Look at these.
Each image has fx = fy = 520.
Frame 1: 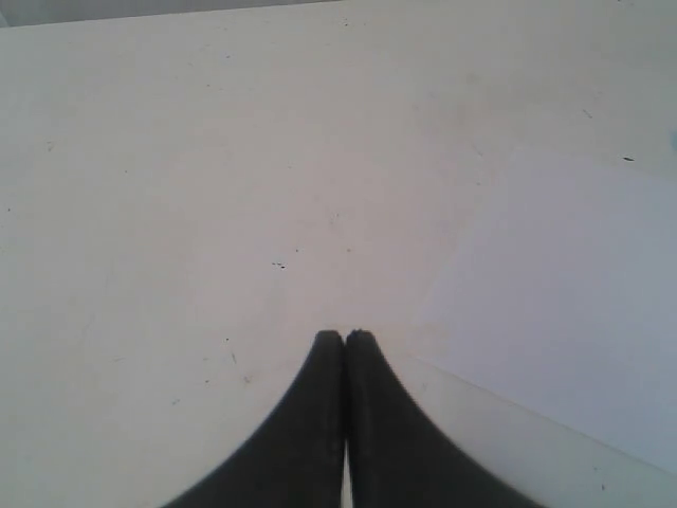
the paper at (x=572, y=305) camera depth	29 centimeters.
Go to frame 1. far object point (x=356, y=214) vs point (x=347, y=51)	Point (x=347, y=51).
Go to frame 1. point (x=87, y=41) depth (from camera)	61 centimeters.
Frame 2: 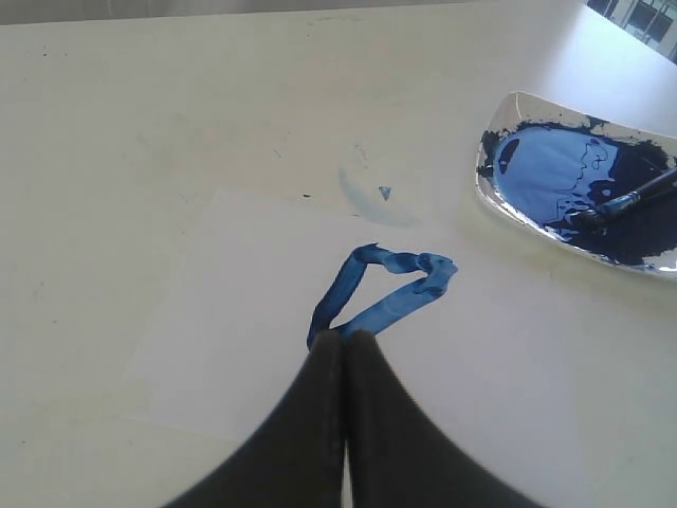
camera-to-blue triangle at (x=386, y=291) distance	41 centimeters.
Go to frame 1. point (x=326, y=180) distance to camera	39 centimeters.
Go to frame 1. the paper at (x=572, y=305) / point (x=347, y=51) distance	37 centimeters.
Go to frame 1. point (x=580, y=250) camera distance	32 centimeters.
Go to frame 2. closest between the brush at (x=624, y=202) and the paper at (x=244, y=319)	The paper.
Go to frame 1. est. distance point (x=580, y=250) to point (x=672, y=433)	12 centimeters.
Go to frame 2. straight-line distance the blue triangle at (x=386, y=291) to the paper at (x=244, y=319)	11 centimeters.
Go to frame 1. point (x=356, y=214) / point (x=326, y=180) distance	5 centimeters.
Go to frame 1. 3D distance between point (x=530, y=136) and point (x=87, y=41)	51 centimeters.
